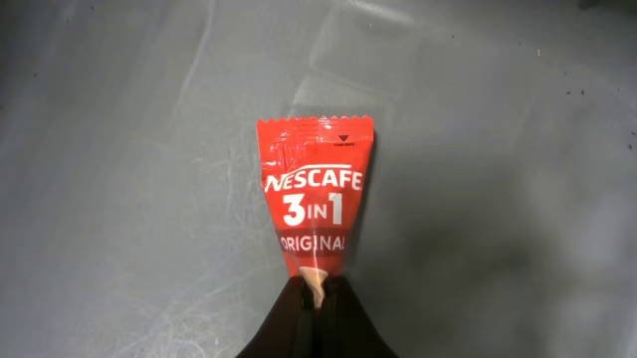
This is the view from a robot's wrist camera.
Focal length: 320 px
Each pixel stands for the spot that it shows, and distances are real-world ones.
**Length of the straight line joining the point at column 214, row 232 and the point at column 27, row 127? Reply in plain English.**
Just about 7.7 centimeters.

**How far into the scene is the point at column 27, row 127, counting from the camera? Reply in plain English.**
It's 11.3 centimeters away.

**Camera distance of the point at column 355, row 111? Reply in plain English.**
I'd estimate 11.0 centimeters.

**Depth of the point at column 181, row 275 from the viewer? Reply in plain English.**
About 10.8 centimeters from the camera.

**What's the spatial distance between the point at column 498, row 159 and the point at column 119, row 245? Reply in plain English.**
Around 13.0 centimeters.

